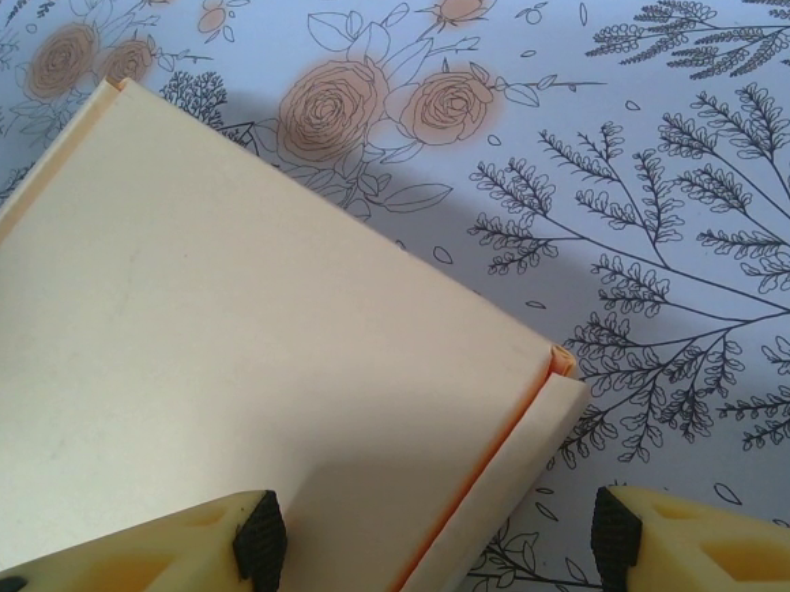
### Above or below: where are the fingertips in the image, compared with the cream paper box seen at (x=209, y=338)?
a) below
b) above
a)

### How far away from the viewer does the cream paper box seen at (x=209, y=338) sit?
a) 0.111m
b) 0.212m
a)

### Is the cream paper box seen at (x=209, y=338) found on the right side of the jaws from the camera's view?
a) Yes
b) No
b)

